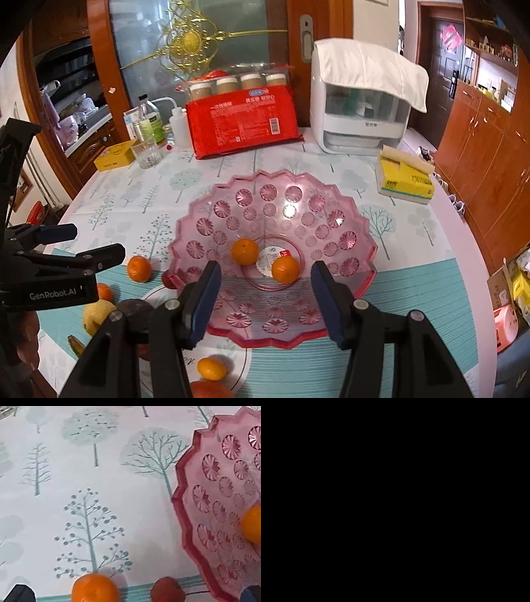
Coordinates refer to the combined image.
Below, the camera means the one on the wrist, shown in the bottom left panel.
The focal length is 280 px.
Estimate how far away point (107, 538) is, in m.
0.306
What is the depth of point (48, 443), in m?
0.386
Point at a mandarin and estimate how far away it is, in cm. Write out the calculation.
Pixel: (95, 596)
Edges: (70, 597), (121, 597)
Apparent span = 121 − 70 = 51 px
Actual span ≈ 4.7 cm
Depth = focal length × actual span / apparent span = 280 × 4.7 / 51 = 25.8 cm
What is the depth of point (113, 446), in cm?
37.2
